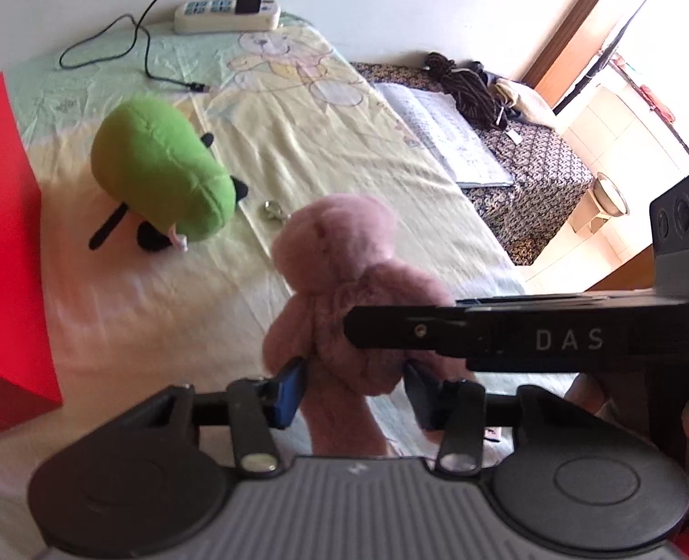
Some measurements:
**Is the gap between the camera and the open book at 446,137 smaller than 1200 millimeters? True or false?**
true

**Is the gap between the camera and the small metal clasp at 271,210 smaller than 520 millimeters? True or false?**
true

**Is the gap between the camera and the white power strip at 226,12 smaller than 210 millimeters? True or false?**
false

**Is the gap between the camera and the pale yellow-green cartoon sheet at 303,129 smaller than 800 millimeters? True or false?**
true

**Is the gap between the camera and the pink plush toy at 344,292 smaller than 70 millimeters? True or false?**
false

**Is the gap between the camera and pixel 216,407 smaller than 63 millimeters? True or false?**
false

